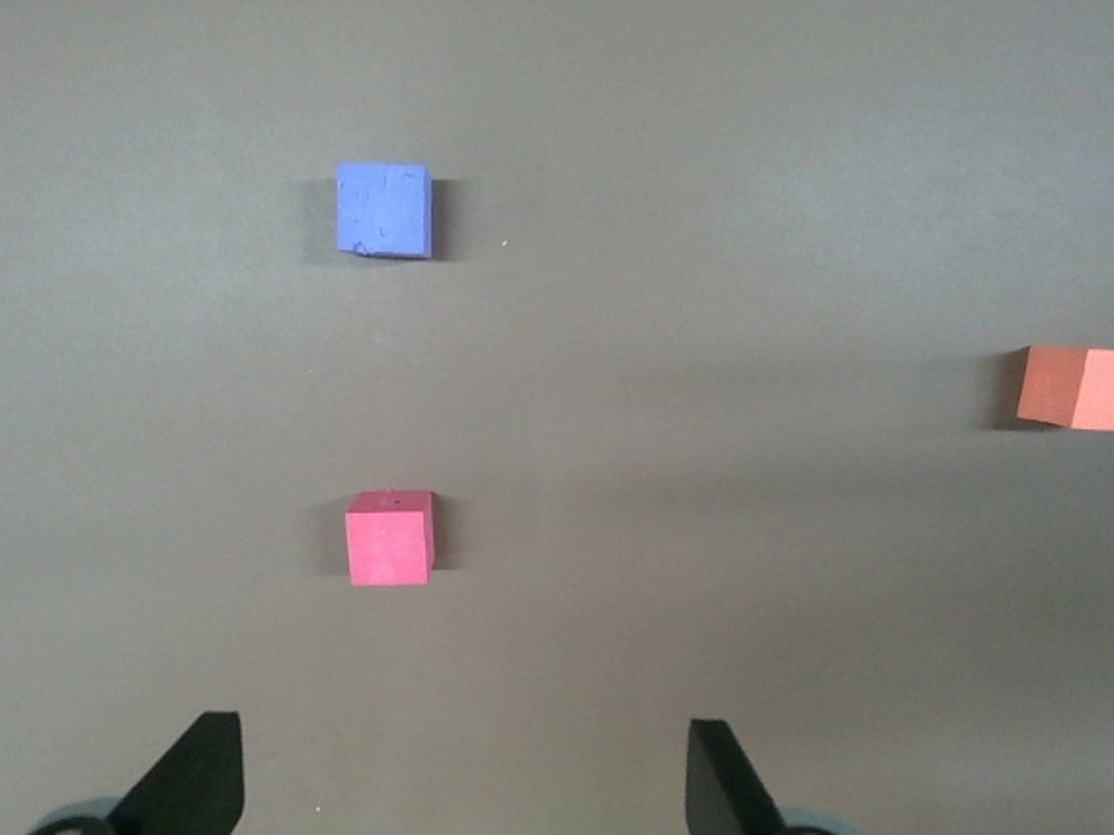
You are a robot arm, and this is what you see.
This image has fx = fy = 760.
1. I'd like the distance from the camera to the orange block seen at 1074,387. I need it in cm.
56.2 cm
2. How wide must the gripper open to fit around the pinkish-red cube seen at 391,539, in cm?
6.7 cm
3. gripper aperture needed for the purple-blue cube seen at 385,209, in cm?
6.6 cm
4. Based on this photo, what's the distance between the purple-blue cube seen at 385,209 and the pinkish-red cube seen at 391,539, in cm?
24.0 cm
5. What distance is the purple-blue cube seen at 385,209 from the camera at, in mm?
522 mm
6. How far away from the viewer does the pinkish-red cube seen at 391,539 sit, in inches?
22.8 in
